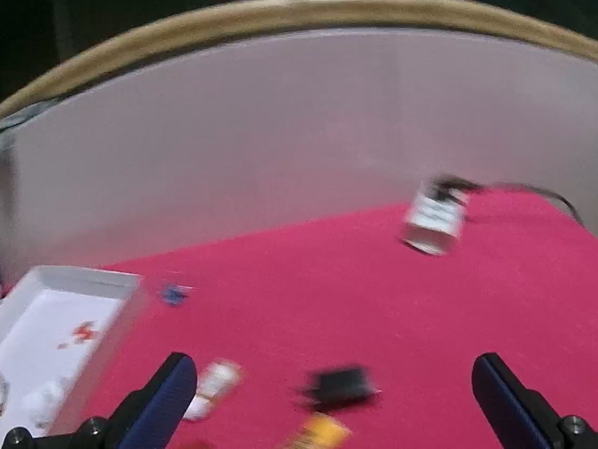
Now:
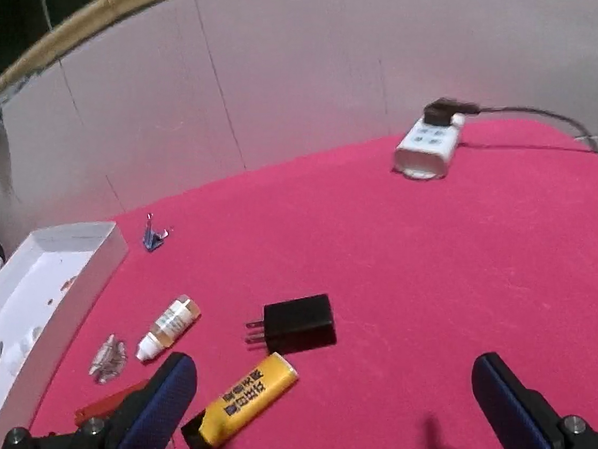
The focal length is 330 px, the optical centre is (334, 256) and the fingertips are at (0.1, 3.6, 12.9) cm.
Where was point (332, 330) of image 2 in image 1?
[373, 395]
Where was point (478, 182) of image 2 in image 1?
[479, 254]
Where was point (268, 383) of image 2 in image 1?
[321, 440]
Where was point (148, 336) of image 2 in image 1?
[197, 398]
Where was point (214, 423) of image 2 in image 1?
out of view
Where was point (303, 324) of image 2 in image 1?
[350, 390]
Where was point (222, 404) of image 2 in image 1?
out of view
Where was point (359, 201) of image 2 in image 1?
[377, 272]
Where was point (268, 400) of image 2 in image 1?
out of view
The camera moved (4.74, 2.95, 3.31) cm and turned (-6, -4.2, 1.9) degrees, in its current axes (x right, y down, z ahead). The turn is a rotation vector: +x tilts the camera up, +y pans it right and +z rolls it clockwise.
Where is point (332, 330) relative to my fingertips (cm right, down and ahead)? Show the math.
Same point in image 1: (373, 395)
Lens distortion: small
With the camera's turn undone = (373, 395) rotated by (6, 4.2, -1.9) degrees = (400, 356)
Disparity in x = 400 − 332 = 68 px
Pixels from centre = 400 − 334 = 66 px
Depth = (focal length × move right − pixels from centre × move ahead) / disparity = (330 × 4.74 − 66 × 3.31) / 68 = (1564.2 − 218.46) / 68 = 1345.74 / 68 = 19.8 cm
Right of the camera = (x − centre x) × depth / focal length = (332 − 334) × 19.8 / 330 = -0.1 cm
Down from the camera = (y − centre y) × depth / focal length = (330 − 256) × 19.8 / 330 = 4.4 cm
From the fingertips = (right, down, depth) − fingertips = (-0.1, 4.4, 19.8) − (0.1, 3.6, 12.9) = (-0.2, 0.8, 6.9) cm
Would the fingertips close on that exact spot? no
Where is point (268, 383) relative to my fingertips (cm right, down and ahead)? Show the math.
Same point in image 1: (321, 440)
Lens distortion: significant, but it mostly cancels in the depth
With the camera's turn undone = (321, 440) rotated by (6, 4.2, -1.9) degrees = (351, 397)
Disparity in x = 351 − 268 = 83 px
Pixels from centre = 351 − 334 = 17 px
Depth = (focal length × move right − pixels from centre × move ahead) / disparity = (330 × 4.74 − 17 × 3.31) / 83 = (1564.2 − 56.27) / 83 = 1507.93 / 83 = 18.2 cm
Right of the camera ≈ -3.9 cm
Down from the camera ≈ 7.4 cm
From the fingertips = (right, down, depth) − fingertips = (-3.9, 7.4, 18.2) − (0.1, 3.6, 12.9) = (-4.0, 3.8, 5.3) cm
Would the fingertips close on that exact spot? no
